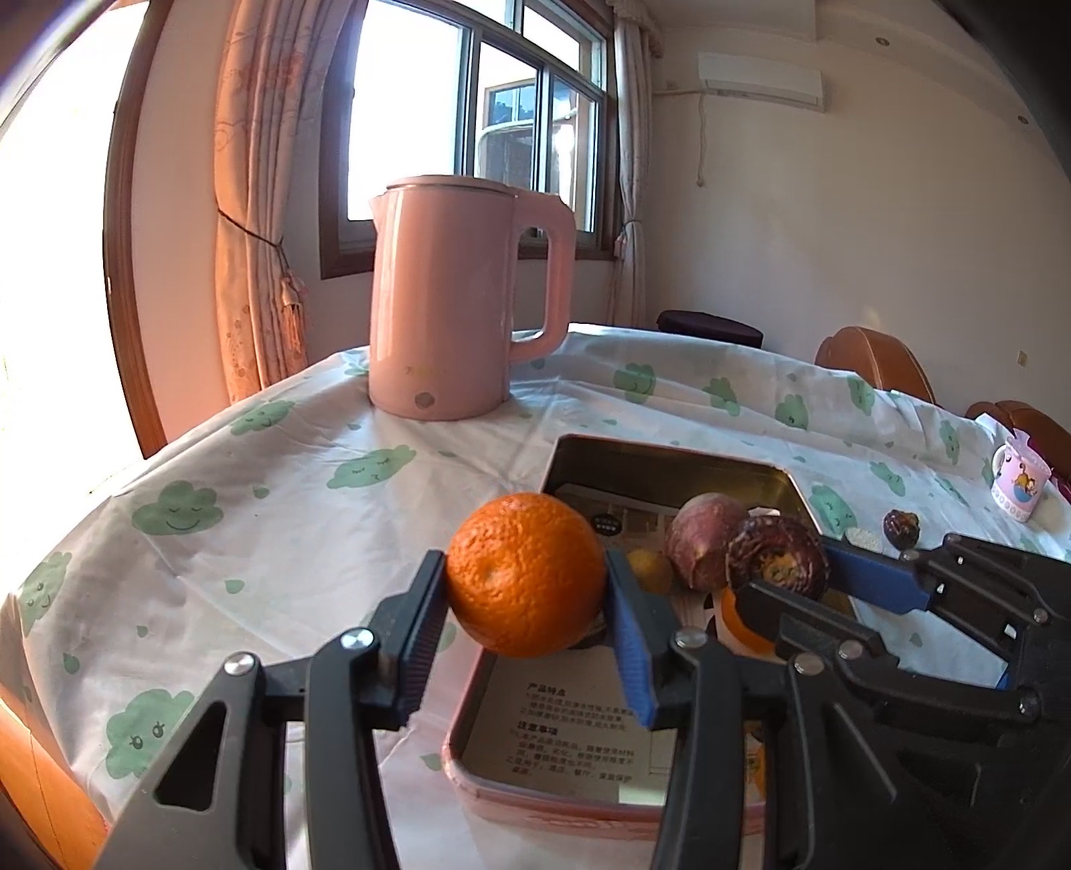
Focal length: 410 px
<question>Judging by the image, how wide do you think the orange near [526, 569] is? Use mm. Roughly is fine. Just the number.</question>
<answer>42</answer>
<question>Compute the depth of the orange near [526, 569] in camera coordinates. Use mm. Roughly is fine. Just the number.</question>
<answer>97</answer>
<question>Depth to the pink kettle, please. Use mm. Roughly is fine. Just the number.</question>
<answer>336</answer>
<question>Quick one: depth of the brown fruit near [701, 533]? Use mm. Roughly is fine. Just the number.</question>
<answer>174</answer>
